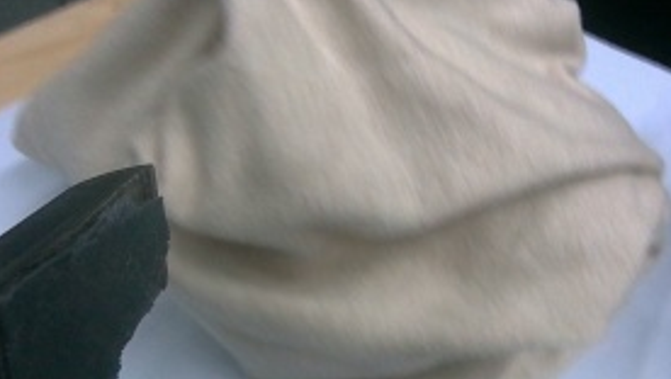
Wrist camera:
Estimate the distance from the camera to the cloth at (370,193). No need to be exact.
164 mm.

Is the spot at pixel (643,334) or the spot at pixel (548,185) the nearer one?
The spot at pixel (548,185).

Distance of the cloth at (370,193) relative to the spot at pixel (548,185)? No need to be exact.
66 mm.

